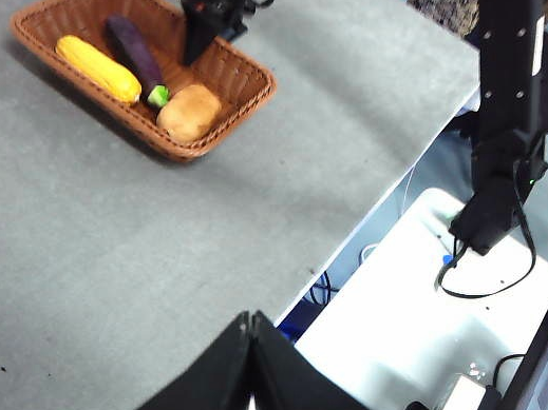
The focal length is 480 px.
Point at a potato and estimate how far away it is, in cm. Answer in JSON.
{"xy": [187, 118], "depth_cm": 57.9}
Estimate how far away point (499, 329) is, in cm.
56.4
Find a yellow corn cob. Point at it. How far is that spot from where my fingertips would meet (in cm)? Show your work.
Where the fingertips would meet: pixel (250, 327), depth ≈ 13.3 cm
Yellow corn cob: pixel (98, 66), depth ≈ 55.4 cm
Forward = object depth − fingertip depth = 55.4 − 13.3 = 42.1 cm
Right of the fingertips ≈ -17.5 cm
Down from the fingertips ≈ -21.6 cm
Straight-line distance = √(forward² + right² + down²) = √(42.1² + (-17.5)² + (-21.6)²) = 50.5 cm
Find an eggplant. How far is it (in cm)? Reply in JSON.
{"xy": [127, 42], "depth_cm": 62.0}
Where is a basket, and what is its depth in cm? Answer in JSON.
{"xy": [77, 11], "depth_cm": 61.6}
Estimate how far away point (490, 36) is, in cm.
46.7
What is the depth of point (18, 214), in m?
0.50
